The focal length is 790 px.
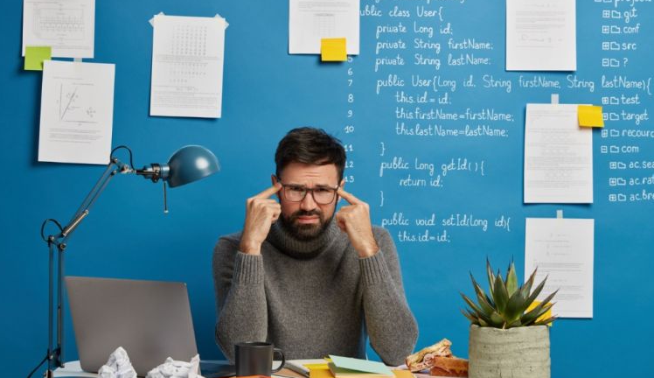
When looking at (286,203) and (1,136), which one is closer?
(286,203)

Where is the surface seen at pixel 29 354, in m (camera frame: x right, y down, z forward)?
(-1.07, 0.59, 2.85)

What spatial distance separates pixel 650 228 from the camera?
2.92m

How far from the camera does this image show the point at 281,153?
242 cm

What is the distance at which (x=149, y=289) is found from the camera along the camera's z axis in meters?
1.74

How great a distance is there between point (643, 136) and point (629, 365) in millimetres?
846

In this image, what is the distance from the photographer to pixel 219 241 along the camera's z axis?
95.8 inches

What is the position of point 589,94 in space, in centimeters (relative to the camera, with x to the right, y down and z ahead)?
(97, -35, 293)

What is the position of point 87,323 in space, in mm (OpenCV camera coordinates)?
(-536, 301, 1781)

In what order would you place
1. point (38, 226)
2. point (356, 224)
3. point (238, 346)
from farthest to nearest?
point (38, 226) > point (356, 224) > point (238, 346)

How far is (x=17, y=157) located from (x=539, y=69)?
1.92m

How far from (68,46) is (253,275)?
4.07 ft

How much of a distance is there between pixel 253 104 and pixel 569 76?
1.17 m

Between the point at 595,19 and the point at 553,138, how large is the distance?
475 millimetres

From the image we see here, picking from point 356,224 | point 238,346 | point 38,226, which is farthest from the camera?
point 38,226

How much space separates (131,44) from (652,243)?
6.70 ft

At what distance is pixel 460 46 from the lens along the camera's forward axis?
9.60 ft

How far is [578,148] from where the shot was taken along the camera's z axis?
293cm

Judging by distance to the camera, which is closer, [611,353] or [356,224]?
[356,224]

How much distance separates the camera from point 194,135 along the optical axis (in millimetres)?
2880

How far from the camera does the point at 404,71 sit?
9.58 feet

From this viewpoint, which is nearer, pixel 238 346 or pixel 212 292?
pixel 238 346

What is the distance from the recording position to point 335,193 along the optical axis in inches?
94.2
